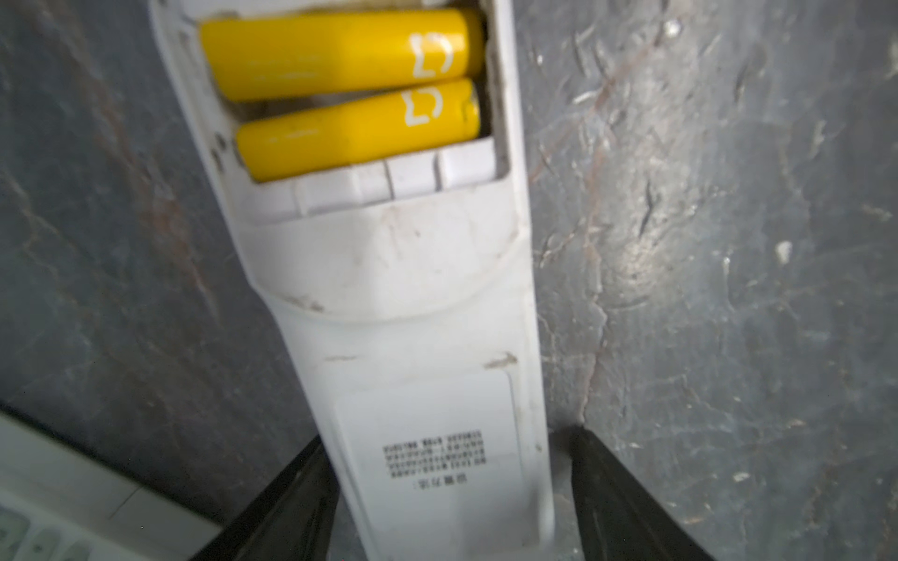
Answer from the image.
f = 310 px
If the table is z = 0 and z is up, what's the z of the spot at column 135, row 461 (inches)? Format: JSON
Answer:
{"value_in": 0.0}
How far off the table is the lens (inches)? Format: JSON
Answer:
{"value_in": 2.9}
